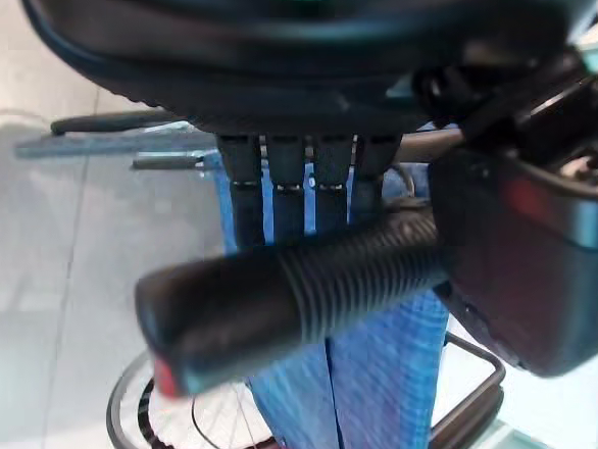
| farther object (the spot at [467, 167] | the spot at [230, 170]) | spot at [230, 170] |
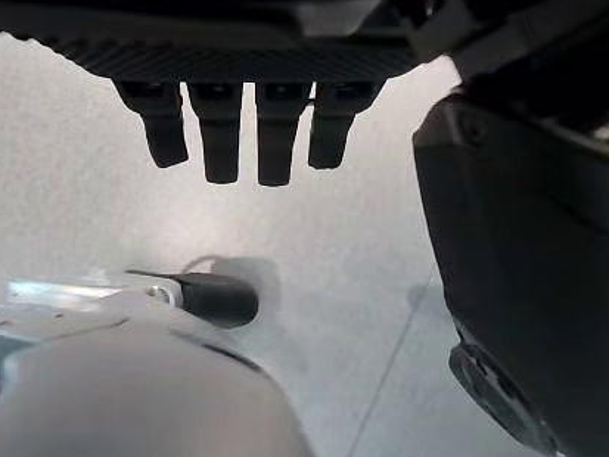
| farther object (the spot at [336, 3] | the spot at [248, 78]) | spot at [248, 78] |
